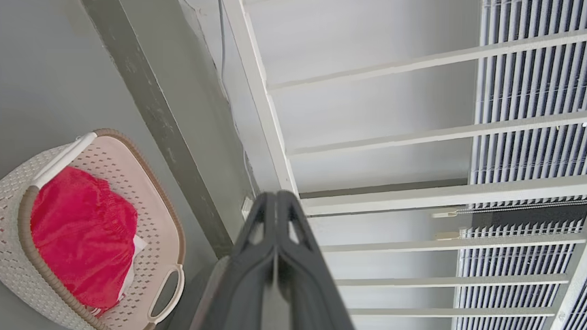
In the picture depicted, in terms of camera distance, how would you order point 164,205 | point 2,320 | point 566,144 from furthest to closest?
point 566,144
point 164,205
point 2,320

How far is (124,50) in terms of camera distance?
2.125 ft

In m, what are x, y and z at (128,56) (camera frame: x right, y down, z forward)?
(-0.335, -0.222, 0.655)

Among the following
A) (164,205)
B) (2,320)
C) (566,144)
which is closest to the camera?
(2,320)

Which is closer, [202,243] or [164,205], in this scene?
[164,205]

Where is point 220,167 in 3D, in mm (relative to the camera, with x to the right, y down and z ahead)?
(-210, 5, 939)

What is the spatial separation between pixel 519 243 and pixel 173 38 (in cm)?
115.0

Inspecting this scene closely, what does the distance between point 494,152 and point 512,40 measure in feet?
0.983

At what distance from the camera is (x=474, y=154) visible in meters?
0.925

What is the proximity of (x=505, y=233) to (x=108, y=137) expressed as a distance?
3.758 feet

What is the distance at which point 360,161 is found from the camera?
1141 mm

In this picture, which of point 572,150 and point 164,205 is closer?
point 164,205

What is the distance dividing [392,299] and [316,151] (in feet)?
2.572

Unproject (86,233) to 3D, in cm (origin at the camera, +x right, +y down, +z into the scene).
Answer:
(-30.1, 9.8, 45.0)

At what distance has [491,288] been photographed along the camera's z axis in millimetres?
1193

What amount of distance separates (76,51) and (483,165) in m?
0.995

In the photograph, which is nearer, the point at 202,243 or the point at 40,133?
the point at 40,133

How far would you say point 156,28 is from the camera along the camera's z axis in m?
0.709

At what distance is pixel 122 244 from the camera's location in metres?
0.501

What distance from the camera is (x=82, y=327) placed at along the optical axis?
16.29 inches

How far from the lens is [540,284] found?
3.731 feet

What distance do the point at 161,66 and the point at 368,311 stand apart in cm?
119.2

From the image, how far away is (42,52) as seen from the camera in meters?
0.506
